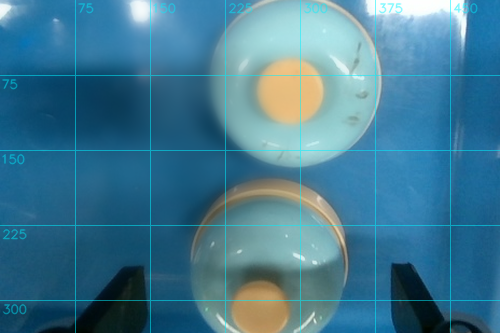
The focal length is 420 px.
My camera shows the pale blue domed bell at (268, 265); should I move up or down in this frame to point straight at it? Up.
